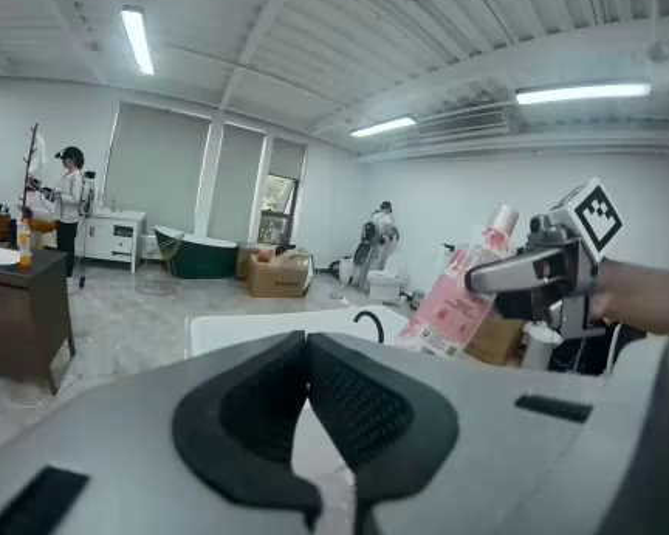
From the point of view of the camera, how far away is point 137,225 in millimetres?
2514

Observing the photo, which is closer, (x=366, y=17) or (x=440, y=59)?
(x=366, y=17)

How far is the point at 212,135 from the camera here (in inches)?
124.78

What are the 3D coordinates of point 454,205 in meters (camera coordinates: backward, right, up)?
(-3.432, 1.914, 0.916)

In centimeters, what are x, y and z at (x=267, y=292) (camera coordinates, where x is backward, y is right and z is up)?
(-312.4, -90.8, -35.4)

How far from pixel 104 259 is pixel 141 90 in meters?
2.75

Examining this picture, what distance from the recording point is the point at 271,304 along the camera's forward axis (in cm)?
298.8

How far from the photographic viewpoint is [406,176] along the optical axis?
13.474ft

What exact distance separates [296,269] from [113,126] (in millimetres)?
3591

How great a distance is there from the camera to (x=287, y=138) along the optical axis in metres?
3.91

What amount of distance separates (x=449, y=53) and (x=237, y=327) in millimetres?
2830

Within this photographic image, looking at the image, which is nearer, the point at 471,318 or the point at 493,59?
the point at 471,318

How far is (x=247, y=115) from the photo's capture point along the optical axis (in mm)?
3362

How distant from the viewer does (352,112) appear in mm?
2899

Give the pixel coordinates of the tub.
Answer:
[260, 326]

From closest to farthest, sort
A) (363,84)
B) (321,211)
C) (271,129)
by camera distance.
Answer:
(363,84) → (271,129) → (321,211)

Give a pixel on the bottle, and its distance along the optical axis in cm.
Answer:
[454,295], 23.0 cm

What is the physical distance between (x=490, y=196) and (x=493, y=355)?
2118 millimetres

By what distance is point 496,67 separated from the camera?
51.63 inches
